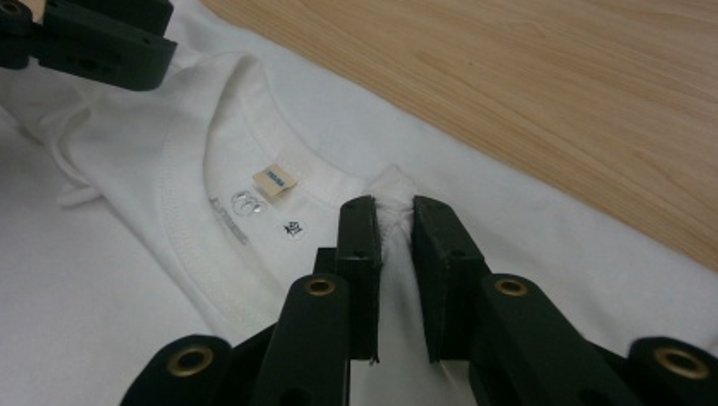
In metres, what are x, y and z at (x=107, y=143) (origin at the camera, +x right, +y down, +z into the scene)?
(-0.111, -0.026, 0.164)

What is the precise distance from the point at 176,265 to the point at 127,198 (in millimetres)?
40

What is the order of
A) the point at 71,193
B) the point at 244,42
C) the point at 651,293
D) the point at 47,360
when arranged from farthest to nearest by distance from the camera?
the point at 244,42, the point at 71,193, the point at 47,360, the point at 651,293

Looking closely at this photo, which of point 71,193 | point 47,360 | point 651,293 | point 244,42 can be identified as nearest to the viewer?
point 651,293

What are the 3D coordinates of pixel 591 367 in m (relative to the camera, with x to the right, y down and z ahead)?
(0.031, 0.022, 0.050)

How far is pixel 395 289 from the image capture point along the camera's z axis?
0.096m

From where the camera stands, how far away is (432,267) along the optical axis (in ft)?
0.268

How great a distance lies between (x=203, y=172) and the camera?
15.1cm

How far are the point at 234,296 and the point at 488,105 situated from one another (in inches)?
5.76

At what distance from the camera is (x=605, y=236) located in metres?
0.124

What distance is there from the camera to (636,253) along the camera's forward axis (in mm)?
116

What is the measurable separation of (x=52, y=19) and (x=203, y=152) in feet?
0.205

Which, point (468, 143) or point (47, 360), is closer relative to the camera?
point (47, 360)

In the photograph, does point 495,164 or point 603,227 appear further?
point 495,164

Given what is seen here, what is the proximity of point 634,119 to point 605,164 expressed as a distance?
1.38 inches

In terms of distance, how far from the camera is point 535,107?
18.3cm

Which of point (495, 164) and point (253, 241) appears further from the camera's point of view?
point (495, 164)

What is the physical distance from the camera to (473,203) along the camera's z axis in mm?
146

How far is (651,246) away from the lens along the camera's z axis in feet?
0.382

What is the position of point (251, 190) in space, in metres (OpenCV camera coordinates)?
(-0.042, -0.005, 0.148)

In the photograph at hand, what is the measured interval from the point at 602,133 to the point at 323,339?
0.176m

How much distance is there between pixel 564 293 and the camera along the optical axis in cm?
11.3

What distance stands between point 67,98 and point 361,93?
13.8 centimetres
